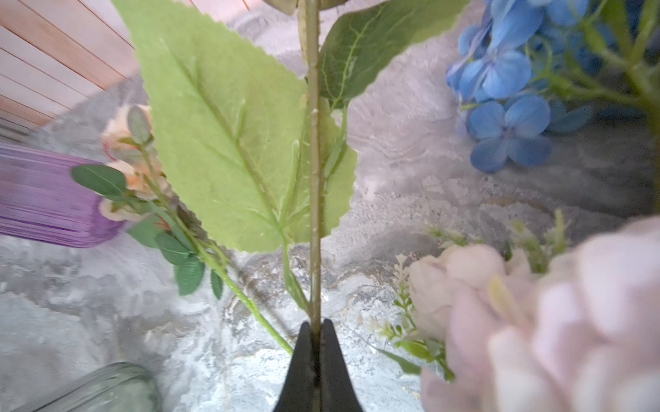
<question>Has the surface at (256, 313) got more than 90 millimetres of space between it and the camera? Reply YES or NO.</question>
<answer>YES</answer>
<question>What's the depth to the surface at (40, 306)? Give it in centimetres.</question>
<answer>34.0 centimetres from the camera.</answer>
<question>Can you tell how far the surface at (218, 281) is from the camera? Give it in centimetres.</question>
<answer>About 22.7 centimetres from the camera.</answer>
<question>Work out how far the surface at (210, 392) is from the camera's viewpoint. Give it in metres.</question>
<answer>The depth is 0.206 metres.</answer>
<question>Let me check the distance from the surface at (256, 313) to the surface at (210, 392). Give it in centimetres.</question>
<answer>About 8.5 centimetres apart.</answer>
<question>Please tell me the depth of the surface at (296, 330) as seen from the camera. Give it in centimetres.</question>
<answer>It's about 19.0 centimetres away.</answer>
